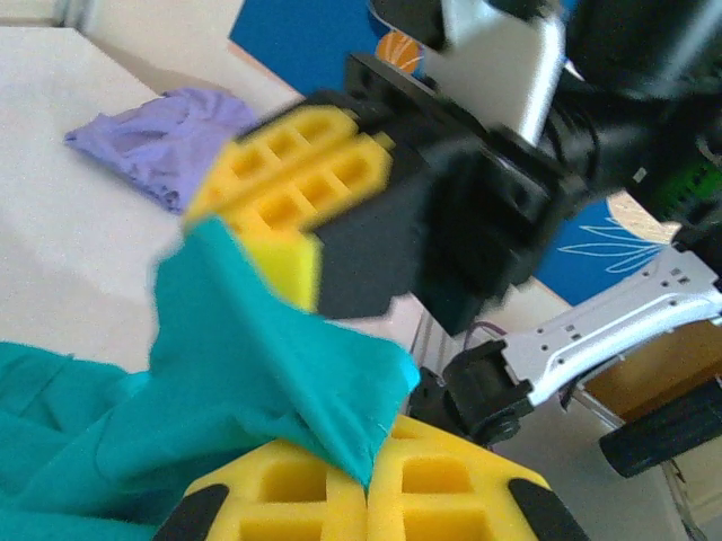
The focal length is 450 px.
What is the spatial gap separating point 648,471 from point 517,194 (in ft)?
2.83

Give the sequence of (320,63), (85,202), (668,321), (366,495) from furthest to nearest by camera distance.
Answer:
(320,63) → (85,202) → (668,321) → (366,495)

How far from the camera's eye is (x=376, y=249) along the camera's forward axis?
128 millimetres

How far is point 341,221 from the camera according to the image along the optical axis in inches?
4.54

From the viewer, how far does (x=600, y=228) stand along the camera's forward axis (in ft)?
2.12

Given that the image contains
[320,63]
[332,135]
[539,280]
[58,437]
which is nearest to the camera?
[332,135]

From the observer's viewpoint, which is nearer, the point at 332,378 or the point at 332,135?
the point at 332,378

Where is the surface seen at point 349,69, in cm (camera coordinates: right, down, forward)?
(-0.5, -7.6, 16.7)

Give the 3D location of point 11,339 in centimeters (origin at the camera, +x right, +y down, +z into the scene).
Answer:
(-26.9, 5.4, 33.7)

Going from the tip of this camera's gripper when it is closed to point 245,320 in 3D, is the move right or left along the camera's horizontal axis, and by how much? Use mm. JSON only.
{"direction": "left", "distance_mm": 22}

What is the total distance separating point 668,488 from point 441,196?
2.941 feet

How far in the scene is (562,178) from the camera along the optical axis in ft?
0.41

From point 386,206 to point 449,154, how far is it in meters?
0.03

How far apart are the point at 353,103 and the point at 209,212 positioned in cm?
6.1

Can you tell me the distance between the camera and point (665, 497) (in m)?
0.73

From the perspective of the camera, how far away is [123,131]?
0.52m

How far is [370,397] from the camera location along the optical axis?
7.1 cm

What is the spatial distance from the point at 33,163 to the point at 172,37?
0.34 m

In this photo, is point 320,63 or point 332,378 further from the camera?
point 320,63

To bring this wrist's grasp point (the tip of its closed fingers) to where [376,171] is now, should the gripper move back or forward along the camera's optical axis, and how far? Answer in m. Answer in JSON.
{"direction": "forward", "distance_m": 0.030}

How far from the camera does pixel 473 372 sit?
1.422 feet

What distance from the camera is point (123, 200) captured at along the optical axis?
0.50 m

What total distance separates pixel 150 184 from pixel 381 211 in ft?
1.54

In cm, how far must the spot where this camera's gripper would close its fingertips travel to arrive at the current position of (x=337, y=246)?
4.8

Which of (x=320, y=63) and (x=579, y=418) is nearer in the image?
(x=320, y=63)

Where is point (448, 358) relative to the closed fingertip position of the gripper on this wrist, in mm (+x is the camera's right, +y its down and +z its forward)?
(125, 96, 555)

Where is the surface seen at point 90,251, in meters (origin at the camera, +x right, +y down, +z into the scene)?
(-0.264, -0.017, 0.429)
